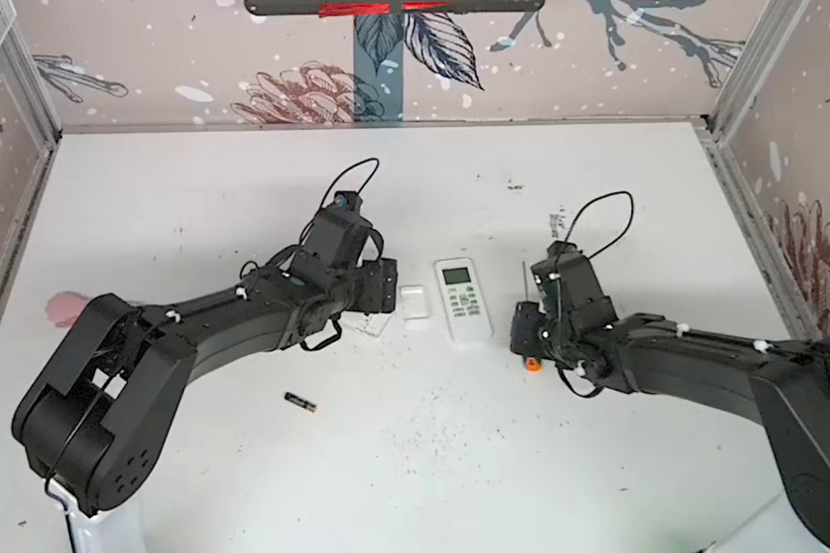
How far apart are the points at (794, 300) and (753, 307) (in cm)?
9.2
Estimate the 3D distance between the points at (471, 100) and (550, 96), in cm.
13.5
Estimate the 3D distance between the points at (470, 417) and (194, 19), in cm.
72.6
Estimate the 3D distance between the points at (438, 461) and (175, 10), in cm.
75.5
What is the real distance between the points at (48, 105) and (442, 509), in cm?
91.8
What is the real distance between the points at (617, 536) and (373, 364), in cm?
35.1
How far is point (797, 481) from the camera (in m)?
0.487
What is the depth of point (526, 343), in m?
0.868
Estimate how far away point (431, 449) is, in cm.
87.6
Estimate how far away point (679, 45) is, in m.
1.166
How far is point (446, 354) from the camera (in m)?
0.958
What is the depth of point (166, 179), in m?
1.192
